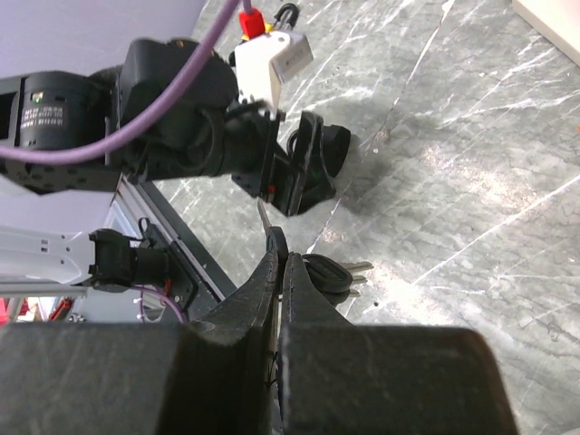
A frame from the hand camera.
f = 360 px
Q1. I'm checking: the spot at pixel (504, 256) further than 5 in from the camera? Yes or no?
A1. yes

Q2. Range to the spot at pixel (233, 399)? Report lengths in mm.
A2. about 55 mm

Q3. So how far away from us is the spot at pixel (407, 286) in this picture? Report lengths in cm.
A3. about 34.6 cm

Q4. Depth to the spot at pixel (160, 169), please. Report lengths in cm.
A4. about 28.6 cm

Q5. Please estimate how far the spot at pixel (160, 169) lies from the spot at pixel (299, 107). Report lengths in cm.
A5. about 24.7 cm

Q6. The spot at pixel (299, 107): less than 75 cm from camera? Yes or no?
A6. yes

